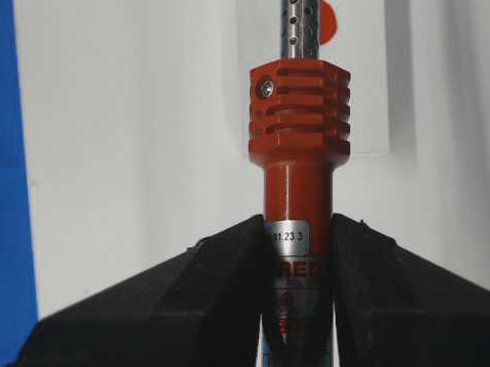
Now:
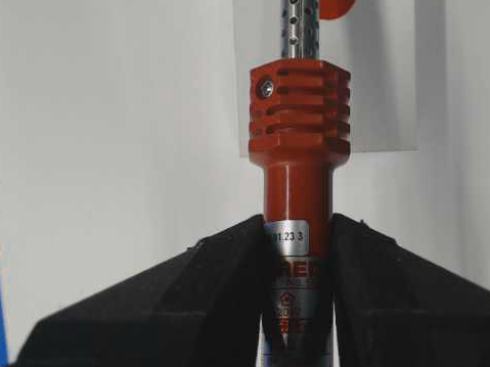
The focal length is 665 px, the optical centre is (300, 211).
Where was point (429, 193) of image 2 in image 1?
[403, 192]
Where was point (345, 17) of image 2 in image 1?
[330, 44]
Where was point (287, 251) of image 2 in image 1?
moved
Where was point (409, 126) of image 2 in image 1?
[385, 132]
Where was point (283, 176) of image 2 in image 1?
moved
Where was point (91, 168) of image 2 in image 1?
[117, 171]
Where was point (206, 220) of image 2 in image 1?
[214, 215]
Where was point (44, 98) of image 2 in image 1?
[79, 113]
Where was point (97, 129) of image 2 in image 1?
[123, 138]
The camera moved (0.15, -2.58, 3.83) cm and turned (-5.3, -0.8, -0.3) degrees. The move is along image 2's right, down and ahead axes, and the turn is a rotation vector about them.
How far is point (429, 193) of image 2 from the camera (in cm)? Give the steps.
In image 1: (403, 192)
Lens distortion: small
Corrected for the turn = (403, 192) rotated by (5.3, 0.8, 0.3) degrees = (414, 131)
Parallax in y = 131 - 193 = -62 px
Pixels from centre = 131 - 211 = -80 px
Depth = (focal length × move down - pixels from centre × move ahead) / parallax = (665 × (-2.58) - (-80) × 3.83) / (-62) = (-1715.7 - (-306.4)) / (-62) = -1409.3 / (-62) = 22.7 cm
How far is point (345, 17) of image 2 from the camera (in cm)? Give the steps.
In image 1: (330, 44)
Lens distortion: small
Corrected for the turn = (330, 44) rotated by (5.3, 0.8, 0.3) degrees = (341, -23)
Parallax in y = -23 - 17 = -40 px
Pixels from centre = -23 - 211 = -234 px
Depth = (focal length × move down - pixels from centre × move ahead) / parallax = (665 × (-2.58) - (-234) × 3.83) / (-40) = (-1715.7 - (-896.22)) / (-40) = -819.48 / (-40) = 20.5 cm
